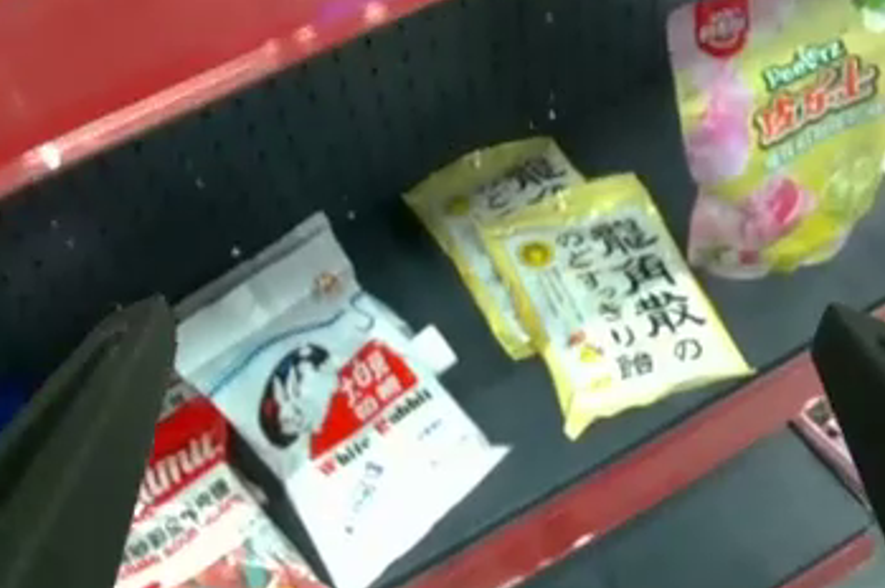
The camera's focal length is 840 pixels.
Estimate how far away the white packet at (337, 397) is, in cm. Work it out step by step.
True size ≈ 12.0 cm
Edges: (260, 457), (409, 343)
Size in pixels = √((409 − 260)² + (457 − 343)²) = 188 px
Distance from the camera = focal length × true size / size in pixels = 840 × 12.0 / 188 = 53.6 cm
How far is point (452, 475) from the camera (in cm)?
52.6
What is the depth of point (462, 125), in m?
0.652
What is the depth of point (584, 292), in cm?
57.4
